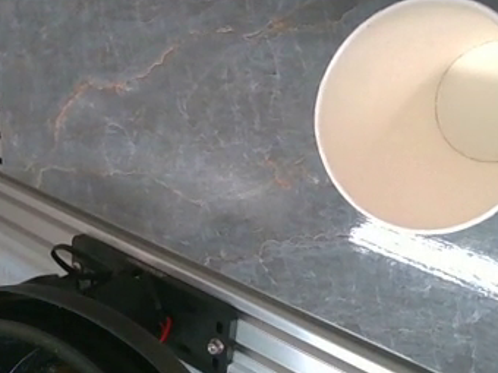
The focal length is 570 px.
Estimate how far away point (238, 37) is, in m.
0.385
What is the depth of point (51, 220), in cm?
58.4
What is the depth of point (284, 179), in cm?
39.3
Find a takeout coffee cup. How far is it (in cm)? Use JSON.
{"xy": [428, 120], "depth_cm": 30.6}
